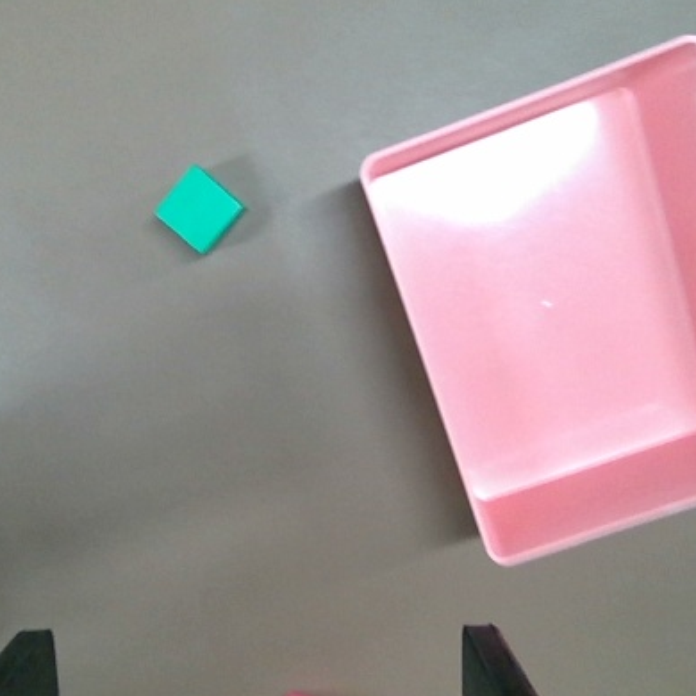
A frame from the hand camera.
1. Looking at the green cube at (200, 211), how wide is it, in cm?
4.9 centimeters
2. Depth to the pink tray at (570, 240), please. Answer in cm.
57.1 centimeters
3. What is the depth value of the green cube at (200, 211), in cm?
52.5 centimeters
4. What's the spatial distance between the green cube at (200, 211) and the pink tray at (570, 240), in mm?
303 millimeters
